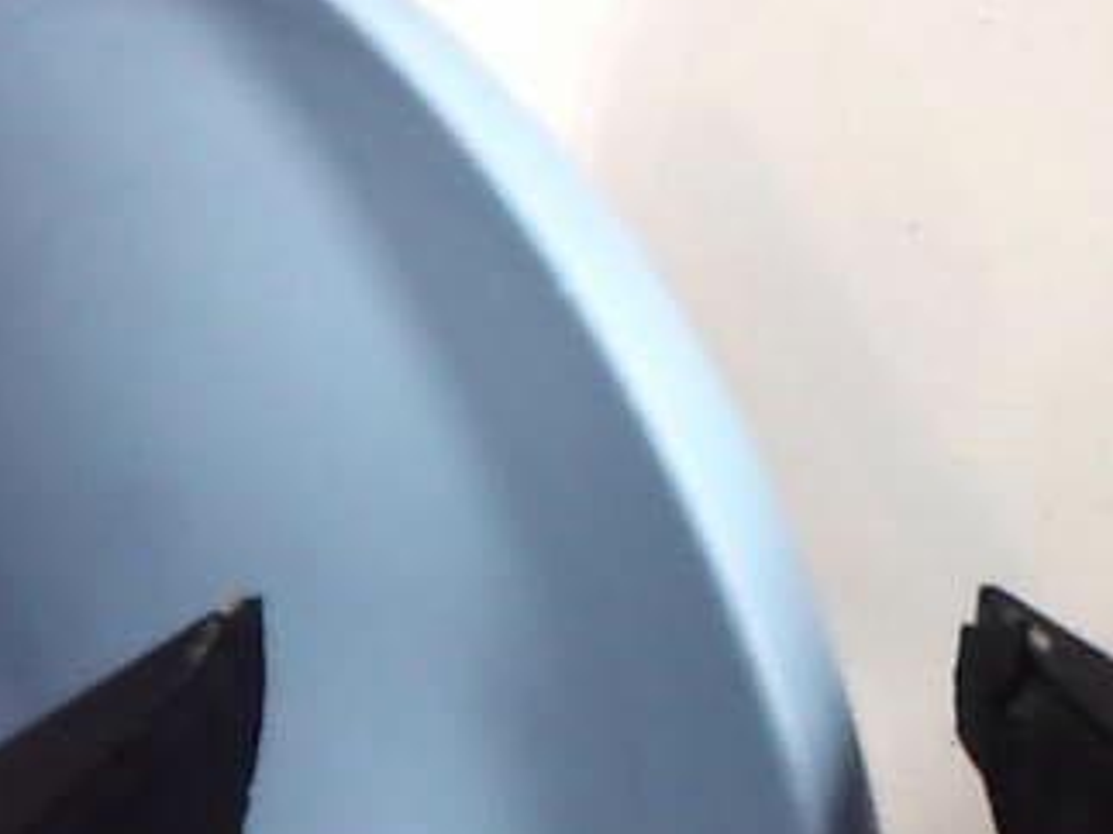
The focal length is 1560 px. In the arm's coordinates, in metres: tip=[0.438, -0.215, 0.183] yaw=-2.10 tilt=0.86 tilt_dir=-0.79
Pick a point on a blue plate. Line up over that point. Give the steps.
Blue plate: at (232, 501)
Where the gripper would land: (548, 709)
Gap right in the image ≈ -0.032 m
Gap up in the image ≈ 0.030 m
Image right, in the arm's axes = (cos(yaw), sin(yaw)) = (cos(-2.10), sin(-2.10)) = (-0.505, -0.863)
Image up, in the arm's axes = (-sin(yaw), cos(yaw)) = (0.863, -0.505)
Move = gap right × image right + gap up × image up = -0.032 × (-0.505, -0.863) + 0.030 × (0.863, -0.505) = (0.042, 0.012) m
New position = tip + move = (0.438, -0.215) + (0.042, 0.012) = (0.480, -0.203) m
Length of the move = √(0.042² + 0.012²) = 0.044 m
Already lined up (within 0.02 m)? 0.044 ≥ 0.02, so no
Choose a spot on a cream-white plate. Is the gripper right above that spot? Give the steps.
Cream-white plate: at (1111, 191)
Where the gripper would land: (548, 709)
Gap right in the image ≈ 0.087 m
Gap up in the image ≈ 0.083 m
Image right, in the arm's axes = (cos(yaw), sin(yaw)) = (cos(-2.10), sin(-2.10)) = (-0.505, -0.863)
Image up, in the arm's axes = (-sin(yaw), cos(yaw)) = (0.863, -0.505)
Move = gap right × image right + gap up × image up = 0.087 × (-0.505, -0.863) + 0.083 × (0.863, -0.505) = (0.028, -0.117) m
New position = tip + move = (0.438, -0.215) + (0.028, -0.117) = (0.466, -0.332) m
Length of the move = √(0.028² + (-0.117)²) = 0.120 m
Lined up (within 0.02 m)? 0.120 ≥ 0.02, so no
